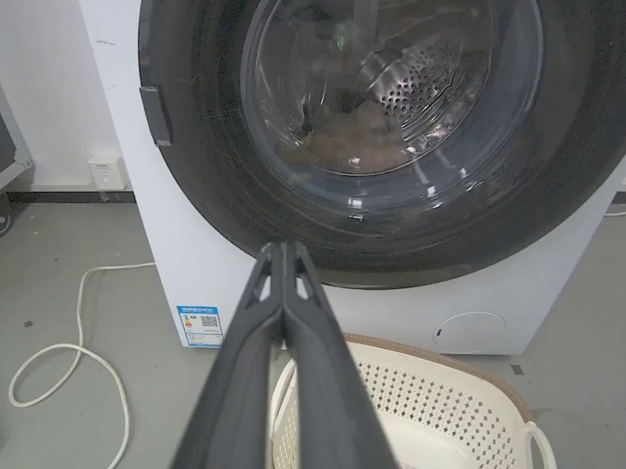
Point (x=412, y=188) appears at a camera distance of 18.5 in.
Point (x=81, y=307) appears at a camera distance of 30.2 in.
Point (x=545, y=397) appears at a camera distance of 24.7 in.
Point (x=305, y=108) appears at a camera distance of 16.8 in.
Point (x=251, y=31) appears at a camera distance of 14.1 in.
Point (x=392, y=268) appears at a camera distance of 18.4 in.
